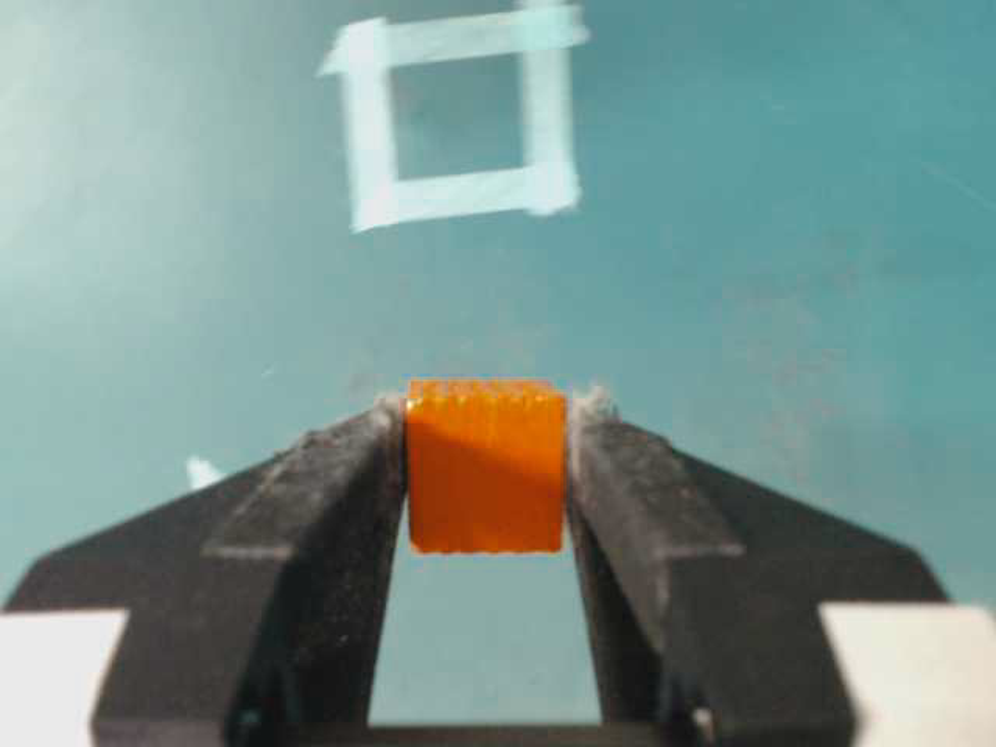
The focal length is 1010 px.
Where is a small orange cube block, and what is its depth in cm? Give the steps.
Location: (484, 464)
Endpoints: (486, 380), (486, 553)
Size in the image = 553 - 380 = 173 px
Physical size ~ 2.4 cm
Depth = focal length * physical size / size in the image = 1010 * 2.4 / 173 = 14.0 cm
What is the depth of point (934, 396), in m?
0.307
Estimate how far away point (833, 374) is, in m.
0.308
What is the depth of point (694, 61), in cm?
30.4
